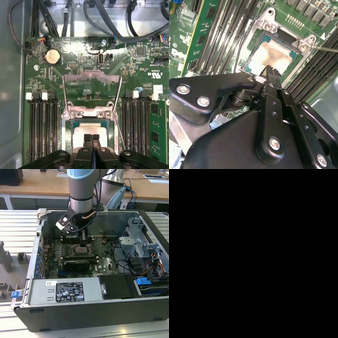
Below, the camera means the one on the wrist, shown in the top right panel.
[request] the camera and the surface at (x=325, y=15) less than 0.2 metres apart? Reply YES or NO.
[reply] YES
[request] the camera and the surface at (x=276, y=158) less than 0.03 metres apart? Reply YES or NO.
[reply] NO
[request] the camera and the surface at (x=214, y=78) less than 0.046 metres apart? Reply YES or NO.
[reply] NO
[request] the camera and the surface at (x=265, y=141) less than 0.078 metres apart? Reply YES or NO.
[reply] YES
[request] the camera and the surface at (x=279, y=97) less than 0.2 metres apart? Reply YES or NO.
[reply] YES
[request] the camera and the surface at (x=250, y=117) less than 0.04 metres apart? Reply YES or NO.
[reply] NO
